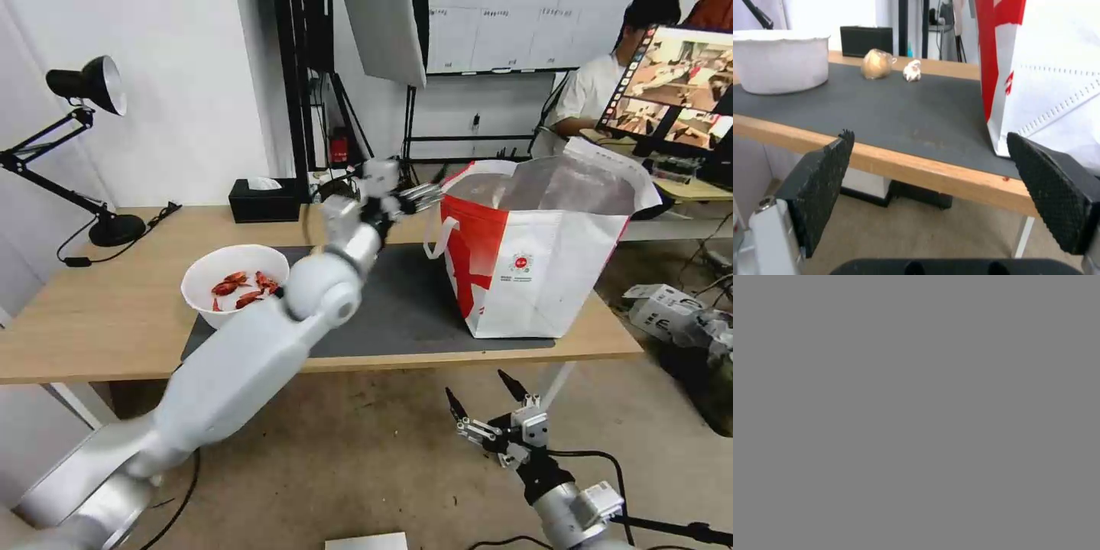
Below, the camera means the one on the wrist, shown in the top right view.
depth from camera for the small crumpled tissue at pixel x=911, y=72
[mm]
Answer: Approximately 553 mm.
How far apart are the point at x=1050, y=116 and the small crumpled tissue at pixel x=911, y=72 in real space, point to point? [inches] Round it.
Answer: Approximately 15 in.
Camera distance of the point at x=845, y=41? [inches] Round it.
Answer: Approximately 33 in.
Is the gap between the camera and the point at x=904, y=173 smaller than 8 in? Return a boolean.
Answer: False
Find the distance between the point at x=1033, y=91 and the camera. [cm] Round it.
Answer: Approximately 23 cm.
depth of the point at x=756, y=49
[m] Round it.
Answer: Approximately 0.38 m.
